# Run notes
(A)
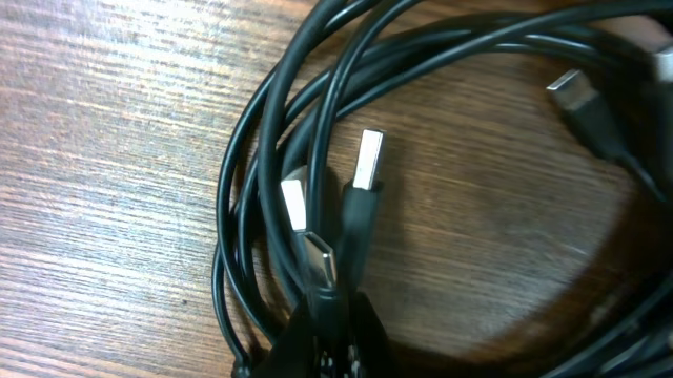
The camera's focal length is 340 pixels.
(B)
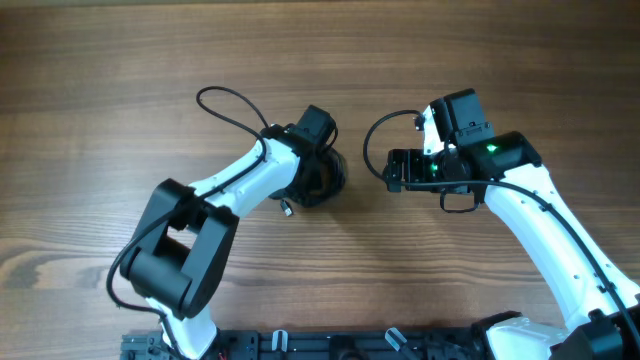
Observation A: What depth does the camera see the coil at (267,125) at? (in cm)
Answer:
8.0 centimeters.
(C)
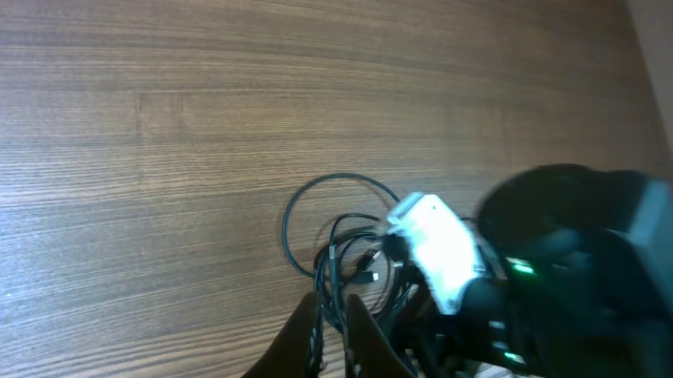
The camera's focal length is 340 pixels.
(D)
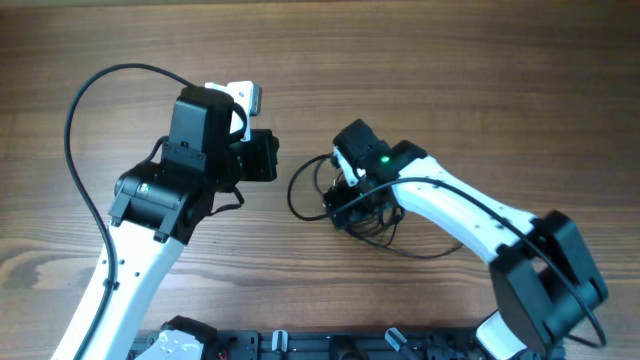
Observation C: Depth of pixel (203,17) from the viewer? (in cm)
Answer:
35.8 centimeters.
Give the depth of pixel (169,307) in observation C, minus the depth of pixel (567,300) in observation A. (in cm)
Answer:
19.5 centimeters.
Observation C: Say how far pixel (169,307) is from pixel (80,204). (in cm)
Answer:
11.5 centimeters.
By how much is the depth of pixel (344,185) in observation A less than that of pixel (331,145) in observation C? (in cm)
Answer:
29.6 centimeters.
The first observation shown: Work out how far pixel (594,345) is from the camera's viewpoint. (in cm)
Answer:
10.2 centimeters.
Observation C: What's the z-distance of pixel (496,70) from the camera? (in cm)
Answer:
52.9 centimeters.
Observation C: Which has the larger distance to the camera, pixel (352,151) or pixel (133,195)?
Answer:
Pixel (352,151).
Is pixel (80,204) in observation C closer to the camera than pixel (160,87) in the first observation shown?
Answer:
No.
